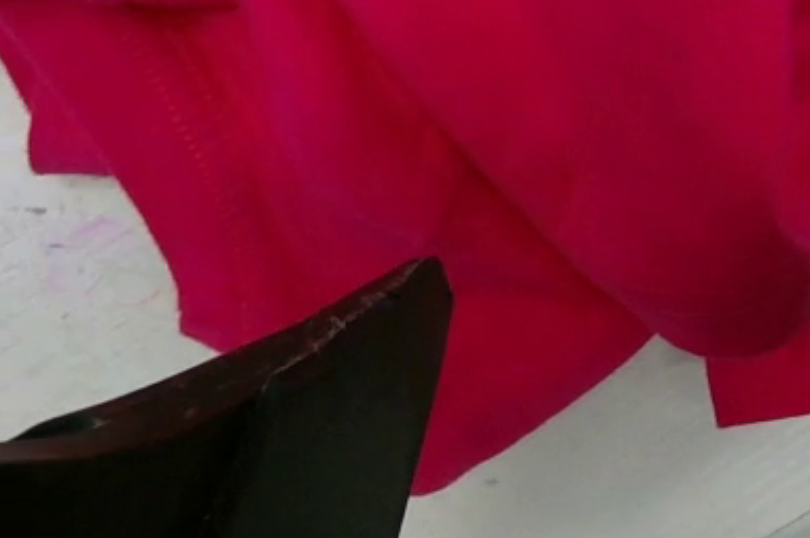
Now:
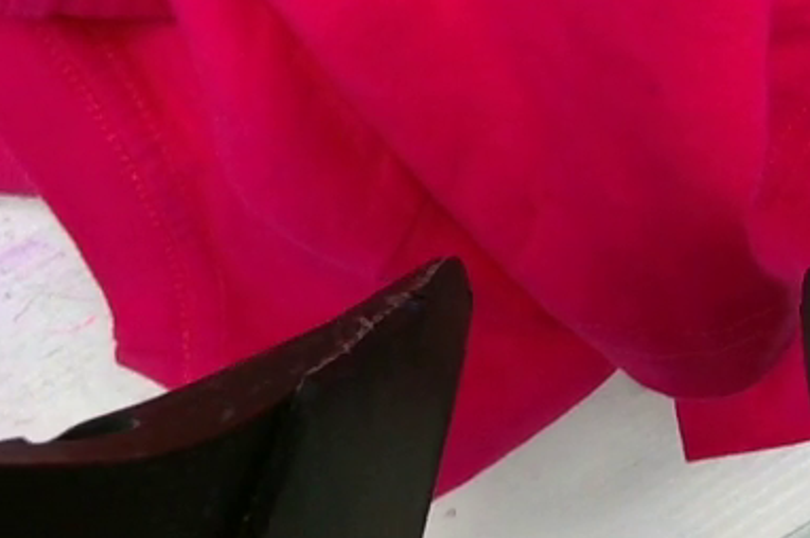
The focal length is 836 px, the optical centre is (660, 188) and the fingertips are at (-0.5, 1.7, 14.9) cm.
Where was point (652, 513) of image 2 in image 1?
[684, 481]
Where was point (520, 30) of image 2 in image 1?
[558, 10]
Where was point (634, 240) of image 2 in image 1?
[666, 202]
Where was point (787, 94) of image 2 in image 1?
[809, 66]
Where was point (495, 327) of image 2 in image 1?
[537, 292]
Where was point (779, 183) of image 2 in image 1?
[802, 154]
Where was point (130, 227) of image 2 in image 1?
[193, 204]
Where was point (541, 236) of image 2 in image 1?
[579, 202]
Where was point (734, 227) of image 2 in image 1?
[760, 197]
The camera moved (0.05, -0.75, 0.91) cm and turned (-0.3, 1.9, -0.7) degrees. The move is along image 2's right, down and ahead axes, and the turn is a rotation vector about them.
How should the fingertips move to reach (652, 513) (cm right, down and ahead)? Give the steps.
Same point in image 1: (684, 481)
Lens distortion: small
Corrected for the turn = (684, 481) rotated by (0.3, -1.9, 0.7) degrees = (653, 476)
Shift in y = 476 − 513 = -37 px
Pixels from centre = 476 − 188 = 288 px
Depth = (focal length × move down − pixels from centre × move ahead) ÷ shift = (836 × (-0.75) − 288 × 0.91) ÷ (-37) = (-627 − 262.08) ÷ (-37) = -889.08 ÷ (-37) = 24.0 cm
Right of the camera = (x − centre x) × depth ÷ focal length = (652 − 660) × 24.0 ÷ 836 = -0.2 cm
Down from the camera = (y − centre y) × depth ÷ focal length = (513 − 188) × 24.0 ÷ 836 = 9.3 cm
Offset = (right, down, depth) − fingertips = (-0.2, 9.3, 24.0) − (-0.5, 1.7, 14.9) = (0.3, 7.6, 9.1) cm
If I closed now, would that point be between the fingertips? no
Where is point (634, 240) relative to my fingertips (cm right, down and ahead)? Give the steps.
Same point in image 1: (666, 202)
Lens distortion: small
Corrected for the turn = (666, 202) rotated by (0.3, -1.9, 0.7) degrees = (638, 198)
Shift in y = 198 − 240 = -42 px
Pixels from centre = 198 − 188 = 10 px
Depth = (focal length × move down − pixels from centre × move ahead) ÷ shift = (836 × (-0.75) − 10 × 0.91) ÷ (-42) = (-627 − 9.1) ÷ (-42) = -636.1 ÷ (-42) = 15.1 cm
Right of the camera = (x − centre x) × depth ÷ focal length = (634 − 660) × 15.1 ÷ 836 = -0.5 cm
Down from the camera = (y − centre y) × depth ÷ focal length = (240 − 188) × 15.1 ÷ 836 = 0.9 cm
Offset = (right, down, depth) − fingertips = (-0.5, 0.9, 15.1) − (-0.5, 1.7, 14.9) = (0.0, -0.8, 0.2) cm
If I closed now, would that point be between the fingertips? maybe
